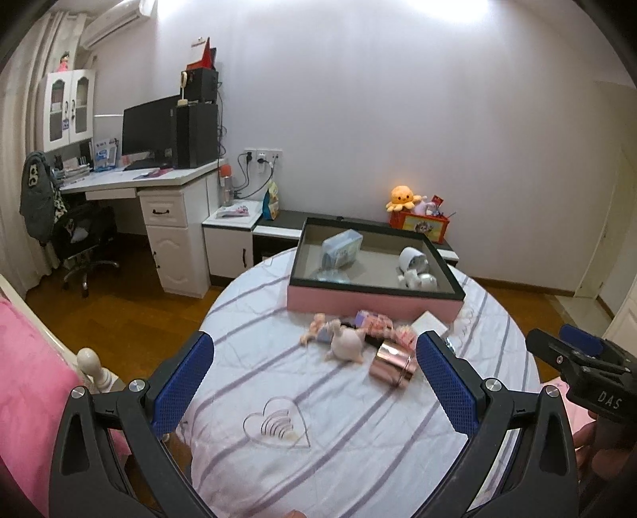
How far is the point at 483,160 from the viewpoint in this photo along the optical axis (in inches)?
49.44

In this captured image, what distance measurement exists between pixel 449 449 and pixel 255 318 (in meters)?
0.307

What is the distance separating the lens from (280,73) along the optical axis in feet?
3.699

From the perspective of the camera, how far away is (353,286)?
337mm

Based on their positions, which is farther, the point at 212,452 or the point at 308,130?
the point at 308,130

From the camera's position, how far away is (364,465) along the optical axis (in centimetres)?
17.4

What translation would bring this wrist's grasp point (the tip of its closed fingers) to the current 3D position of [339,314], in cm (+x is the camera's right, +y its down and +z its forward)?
(4.0, 4.4, 23.1)

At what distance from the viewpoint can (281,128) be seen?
1.315 meters

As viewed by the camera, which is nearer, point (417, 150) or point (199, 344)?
point (199, 344)

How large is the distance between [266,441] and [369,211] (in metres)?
1.497

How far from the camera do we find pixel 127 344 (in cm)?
97.8

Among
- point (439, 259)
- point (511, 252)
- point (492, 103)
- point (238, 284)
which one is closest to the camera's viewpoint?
point (238, 284)

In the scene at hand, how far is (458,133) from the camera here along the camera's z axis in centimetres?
120.1

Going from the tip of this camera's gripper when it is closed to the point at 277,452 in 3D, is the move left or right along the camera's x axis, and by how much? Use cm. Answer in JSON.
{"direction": "left", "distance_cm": 3.4}

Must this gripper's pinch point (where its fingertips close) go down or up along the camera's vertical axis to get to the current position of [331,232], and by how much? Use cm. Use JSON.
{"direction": "up", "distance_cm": 10.0}

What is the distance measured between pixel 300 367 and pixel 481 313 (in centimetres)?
34.8

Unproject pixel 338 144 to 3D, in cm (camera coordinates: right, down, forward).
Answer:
(15.3, -70.3, 134.1)

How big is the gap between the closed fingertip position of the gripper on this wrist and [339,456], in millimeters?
164

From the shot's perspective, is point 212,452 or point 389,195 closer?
point 212,452

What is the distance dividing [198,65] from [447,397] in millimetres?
1537

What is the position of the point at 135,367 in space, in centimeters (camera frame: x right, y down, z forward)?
(-85.8, 51.0, 88.5)

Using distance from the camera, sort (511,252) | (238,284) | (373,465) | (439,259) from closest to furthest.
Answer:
(373,465), (238,284), (439,259), (511,252)

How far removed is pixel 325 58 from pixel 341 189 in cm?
84.5

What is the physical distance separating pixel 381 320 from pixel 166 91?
6.201 feet

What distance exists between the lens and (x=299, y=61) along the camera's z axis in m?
1.085

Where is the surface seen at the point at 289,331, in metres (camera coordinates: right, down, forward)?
(-0.031, 0.095, 0.327)

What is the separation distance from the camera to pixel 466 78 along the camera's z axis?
3.247 feet
